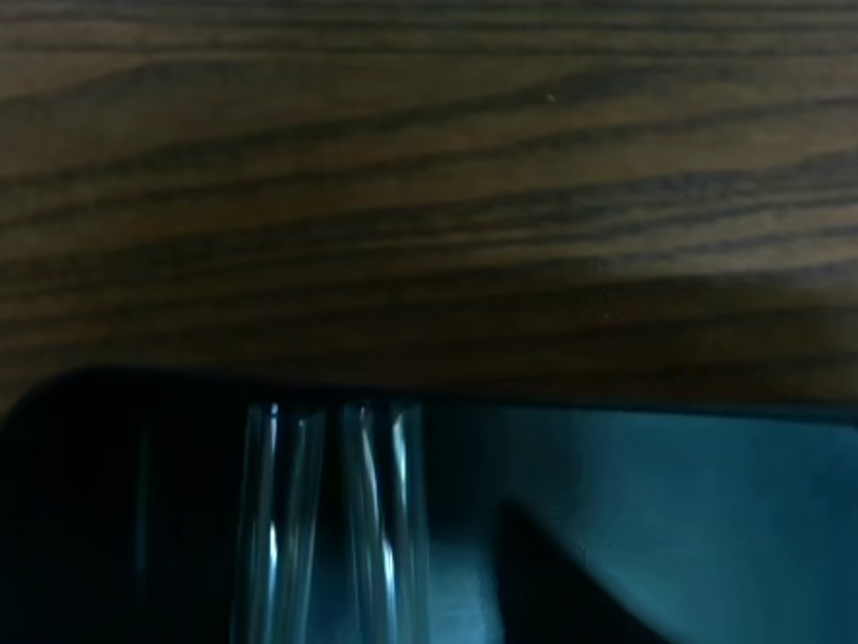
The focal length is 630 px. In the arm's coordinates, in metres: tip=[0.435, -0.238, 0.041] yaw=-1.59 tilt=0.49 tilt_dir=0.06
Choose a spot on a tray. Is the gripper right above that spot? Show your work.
Tray: at (723, 472)
Going straight down, the gripper lands at: (374, 462)
Error right in the picture ≈ 0.079 m
Error up in the picture ≈ 0.001 m
Picture right, in the arm's axes = (cos(yaw), sin(yaw)) = (cos(-1.59), sin(-1.59)) = (-0.019, -1.000)
Picture up, in the arm's axes = (-sin(yaw), cos(yaw)) = (1.000, -0.019)
Move = error right × picture right + error up × picture up = 0.079 × (-0.019, -1.000) + 0.001 × (1.000, -0.019) = (-0.001, -0.079) m
New position = tip + move = (0.435, -0.238) + (-0.001, -0.079) = (0.434, -0.317) m
Distance to move = √((-0.001)² + (-0.079)²) = 0.079 m
Lined up (within 0.02 m)? 0.079 ≥ 0.02, so no
